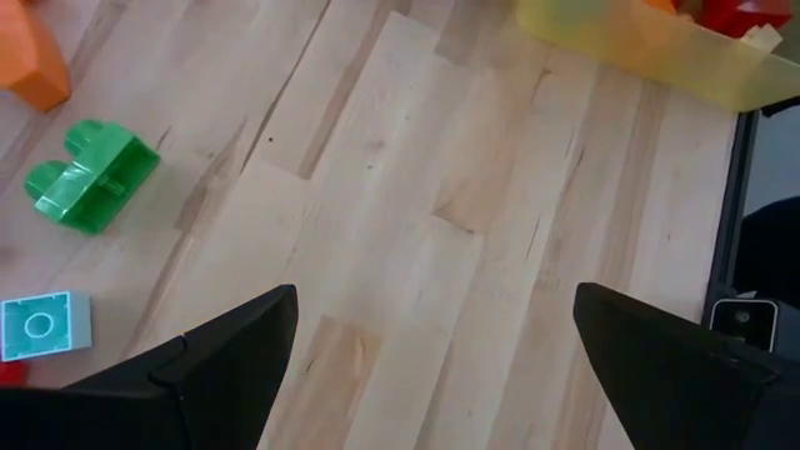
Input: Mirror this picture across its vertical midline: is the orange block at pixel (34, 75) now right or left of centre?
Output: right
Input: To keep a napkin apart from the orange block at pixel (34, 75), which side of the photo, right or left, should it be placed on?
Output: right
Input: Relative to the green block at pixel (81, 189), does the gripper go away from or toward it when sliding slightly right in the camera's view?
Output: away from
